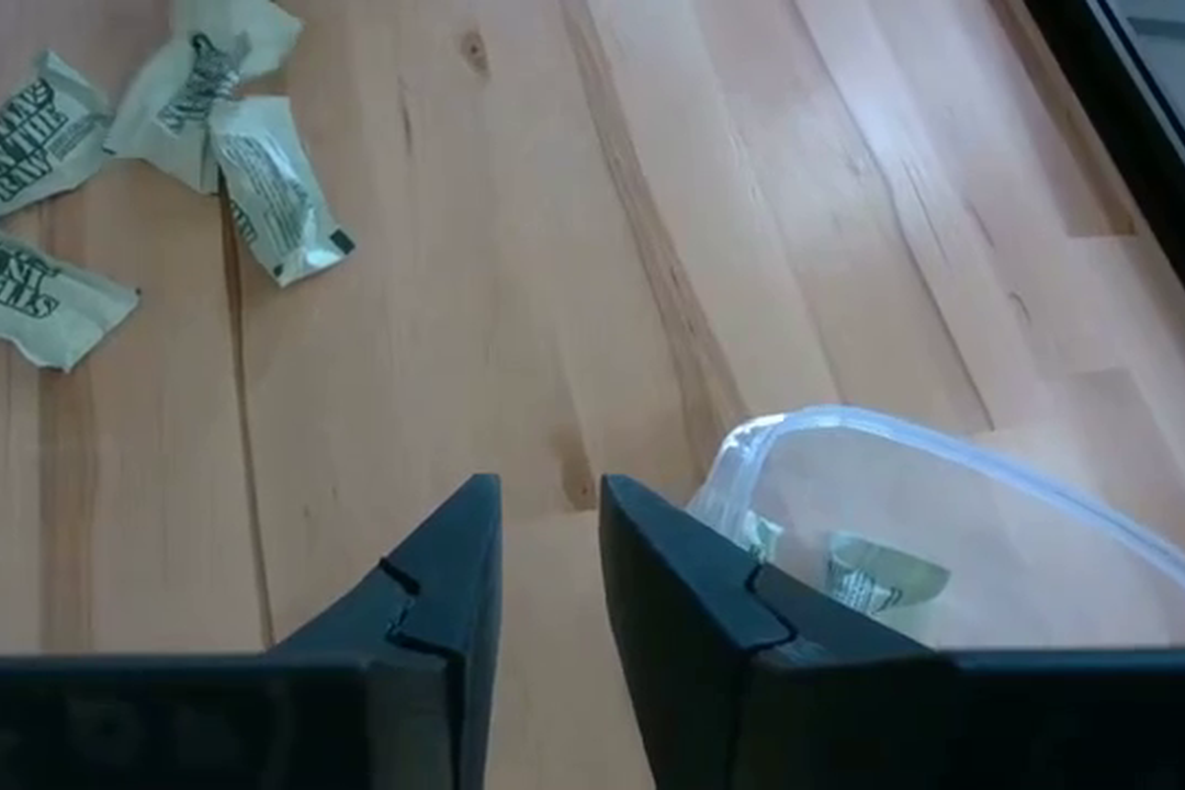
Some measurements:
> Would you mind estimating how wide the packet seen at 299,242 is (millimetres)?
24 millimetres
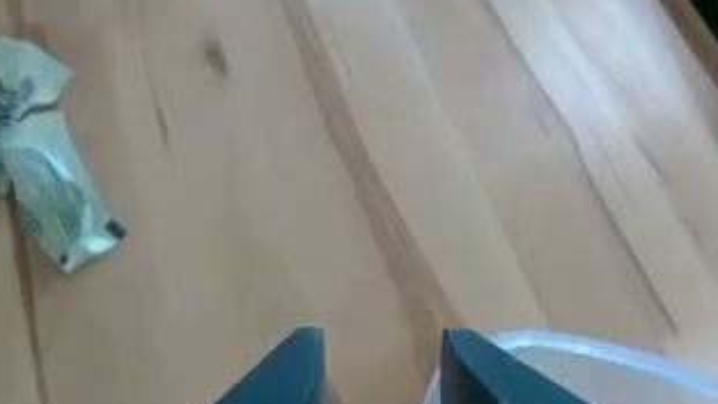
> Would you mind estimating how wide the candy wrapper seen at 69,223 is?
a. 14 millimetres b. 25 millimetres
b
